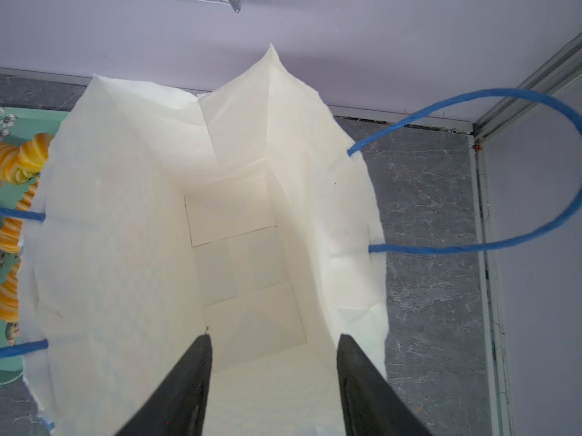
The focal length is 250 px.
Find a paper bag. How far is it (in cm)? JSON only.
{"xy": [246, 180], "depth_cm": 39.8}
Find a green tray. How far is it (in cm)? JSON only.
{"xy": [11, 124], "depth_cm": 50.5}
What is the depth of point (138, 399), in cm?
17.8
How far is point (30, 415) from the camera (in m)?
0.37
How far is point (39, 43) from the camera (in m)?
0.49
